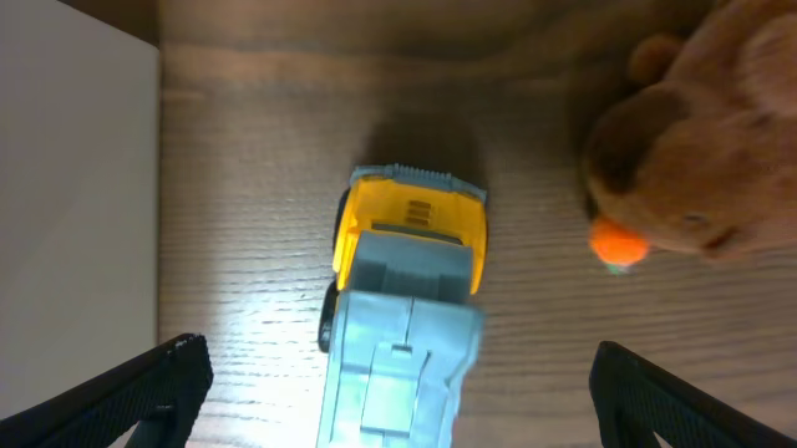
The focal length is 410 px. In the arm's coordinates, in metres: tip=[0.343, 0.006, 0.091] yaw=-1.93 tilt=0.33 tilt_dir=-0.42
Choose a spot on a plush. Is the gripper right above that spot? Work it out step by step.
Plush: at (690, 161)
Spot straight below the gripper: (392, 328)
Error right in the picture ≈ 0.096 m
Error up in the picture ≈ 0.051 m
Picture right, in the arm's axes = (cos(yaw), sin(yaw)) = (cos(-1.93), sin(-1.93)) = (-0.352, -0.936)
Picture up, in the arm's axes = (-sin(yaw), cos(yaw)) = (0.936, -0.352)
Move = error right * picture right + error up * picture up = 0.096 * (-0.352, -0.936) + 0.051 * (0.936, -0.352) = (0.014, -0.108) m
Goal = tip + move = (0.343, 0.006) + (0.014, -0.108) = (0.357, -0.102) m
Length of the move = sqrt(0.014^2 + (-0.108)^2) = 0.109 m
Lined up (within 0.02 m)? 0.109 >= 0.02, so no
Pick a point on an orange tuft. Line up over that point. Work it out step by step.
Orange tuft: at (620, 248)
Spot straight below the gripper: (392, 328)
Error right in the picture ≈ 0.093 m
Error up in the picture ≈ 0.018 m
Picture right, in the arm's axes = (cos(yaw), sin(yaw)) = (cos(-1.93), sin(-1.93)) = (-0.352, -0.936)
Picture up, in the arm's axes = (-sin(yaw), cos(yaw)) = (0.936, -0.352)
Move = error right * picture right + error up * picture up = 0.093 * (-0.352, -0.936) + 0.018 * (0.936, -0.352) = (-0.016, -0.093) m
Goal = tip + move = (0.343, 0.006) + (-0.016, -0.093) = (0.327, -0.087) m
Length of the move = sqrt((-0.016)^2 + (-0.093)^2) = 0.094 m
Already lined up (within 0.02 m)? 0.094 >= 0.02, so no
